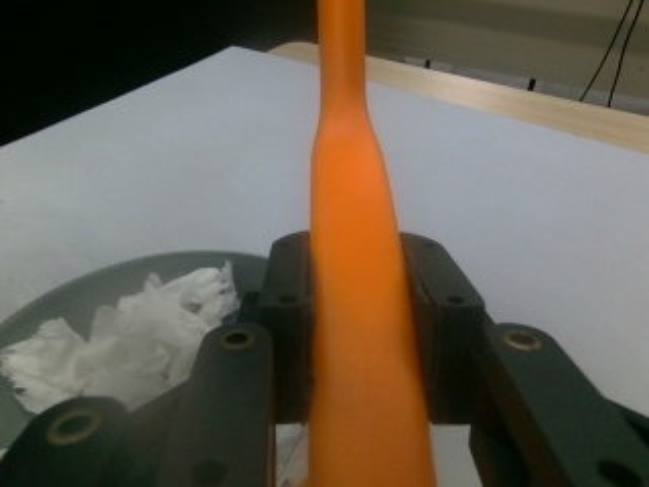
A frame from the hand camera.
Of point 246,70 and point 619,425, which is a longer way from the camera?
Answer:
point 246,70
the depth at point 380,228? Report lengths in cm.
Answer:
11.1 cm
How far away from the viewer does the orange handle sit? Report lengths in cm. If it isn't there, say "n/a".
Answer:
10.3 cm
